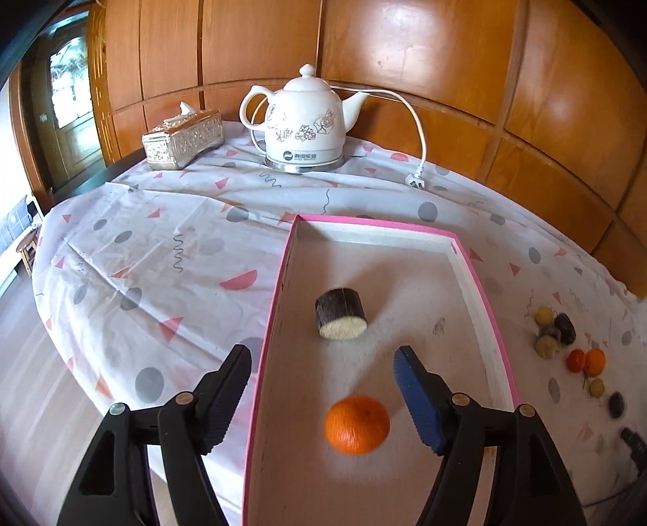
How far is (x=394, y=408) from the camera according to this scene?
0.510ft

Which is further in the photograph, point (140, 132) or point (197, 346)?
point (140, 132)

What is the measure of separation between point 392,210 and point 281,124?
0.227 metres

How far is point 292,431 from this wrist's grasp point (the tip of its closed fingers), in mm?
67

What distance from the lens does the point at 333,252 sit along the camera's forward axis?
0.844 ft

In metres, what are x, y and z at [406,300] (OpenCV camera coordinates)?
(0.079, 0.017, 0.221)

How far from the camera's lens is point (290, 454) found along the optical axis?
5.15 inches

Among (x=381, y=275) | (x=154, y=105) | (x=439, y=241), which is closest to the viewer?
(x=381, y=275)

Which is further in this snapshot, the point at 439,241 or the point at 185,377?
the point at 439,241

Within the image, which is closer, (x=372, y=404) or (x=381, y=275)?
(x=372, y=404)

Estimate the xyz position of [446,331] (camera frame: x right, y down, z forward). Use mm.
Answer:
(112, 45, 200)

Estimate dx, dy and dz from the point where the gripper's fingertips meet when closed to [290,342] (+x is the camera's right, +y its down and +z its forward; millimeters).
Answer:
(-23, 12, 55)

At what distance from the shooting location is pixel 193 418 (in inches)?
2.52

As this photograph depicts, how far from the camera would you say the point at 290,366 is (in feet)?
0.567

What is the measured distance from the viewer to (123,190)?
0.362 metres

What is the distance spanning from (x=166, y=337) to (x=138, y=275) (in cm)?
10.0

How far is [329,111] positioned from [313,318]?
1.088 ft

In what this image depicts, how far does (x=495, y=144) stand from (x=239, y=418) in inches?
22.41

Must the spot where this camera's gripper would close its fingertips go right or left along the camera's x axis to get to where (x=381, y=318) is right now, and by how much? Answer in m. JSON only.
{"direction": "right", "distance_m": 0.051}

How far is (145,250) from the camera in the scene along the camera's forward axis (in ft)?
0.825

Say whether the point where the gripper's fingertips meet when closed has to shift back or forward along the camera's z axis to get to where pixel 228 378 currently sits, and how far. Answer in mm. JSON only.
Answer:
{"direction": "back", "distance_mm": 45}

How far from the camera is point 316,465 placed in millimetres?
127

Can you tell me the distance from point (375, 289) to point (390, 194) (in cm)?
16.6

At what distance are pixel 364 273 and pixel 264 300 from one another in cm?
9.9

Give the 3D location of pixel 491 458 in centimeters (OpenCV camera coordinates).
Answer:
(13.2, 13.7, 12.2)

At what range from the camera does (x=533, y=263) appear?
11.85 inches

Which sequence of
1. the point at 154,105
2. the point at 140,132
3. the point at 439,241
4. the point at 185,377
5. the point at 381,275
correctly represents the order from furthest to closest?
the point at 140,132 > the point at 154,105 > the point at 439,241 > the point at 381,275 > the point at 185,377
